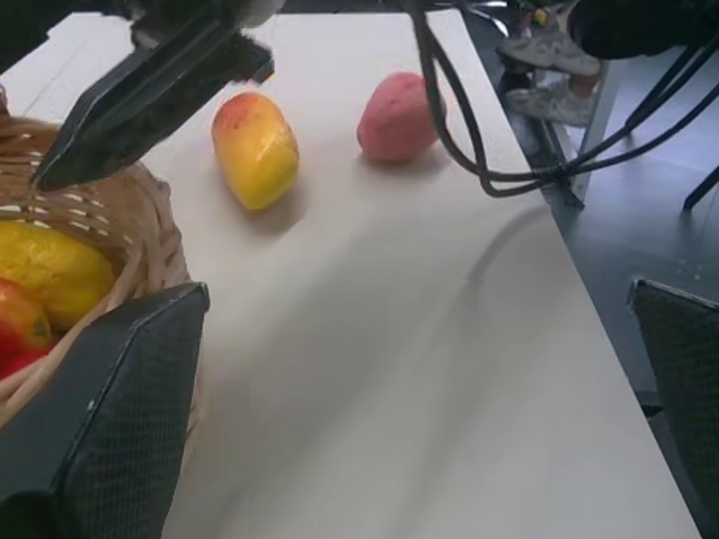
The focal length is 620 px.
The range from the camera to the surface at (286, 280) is 36.8 cm.
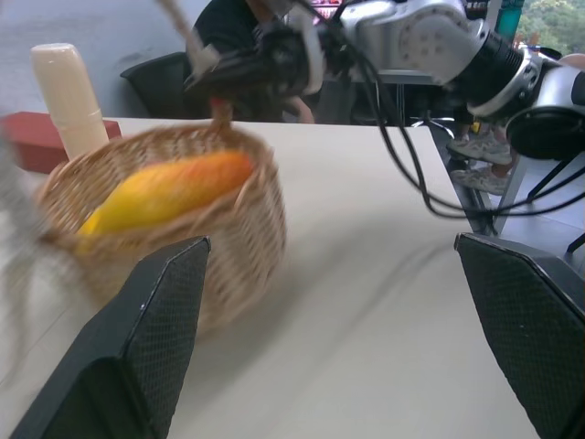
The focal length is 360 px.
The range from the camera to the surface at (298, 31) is 27.6 cm.
